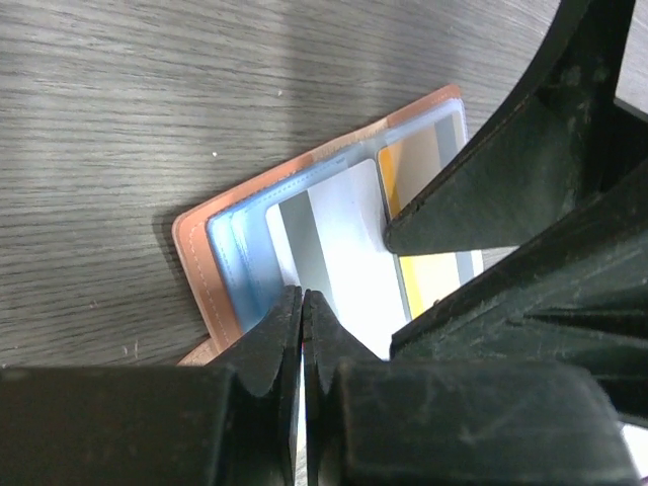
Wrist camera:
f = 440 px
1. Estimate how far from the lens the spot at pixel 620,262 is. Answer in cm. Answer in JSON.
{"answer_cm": 9.4}
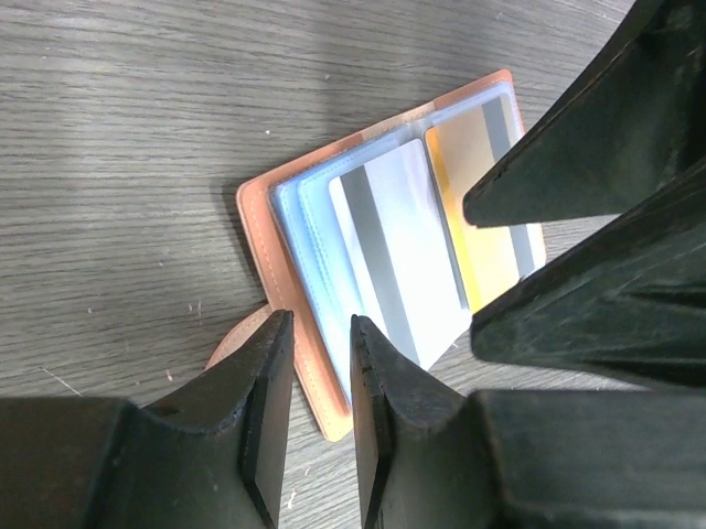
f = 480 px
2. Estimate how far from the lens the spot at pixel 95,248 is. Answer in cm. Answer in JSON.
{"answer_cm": 12.9}
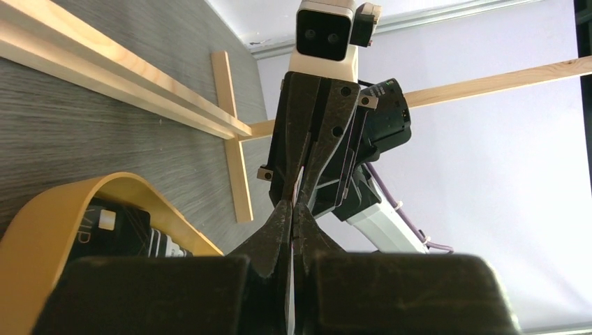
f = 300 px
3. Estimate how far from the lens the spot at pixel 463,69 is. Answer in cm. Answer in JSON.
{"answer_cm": 89.6}
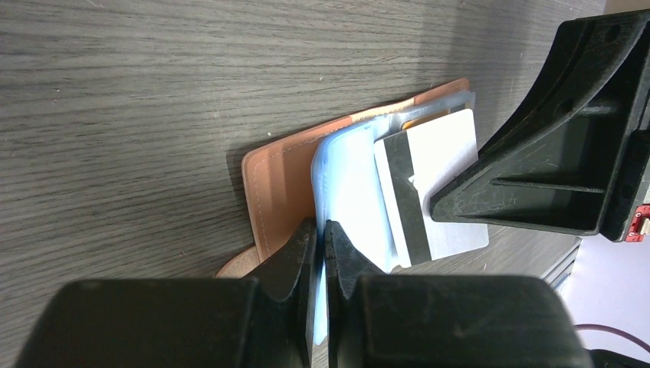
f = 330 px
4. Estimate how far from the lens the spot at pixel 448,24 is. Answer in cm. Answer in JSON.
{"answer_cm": 18.1}
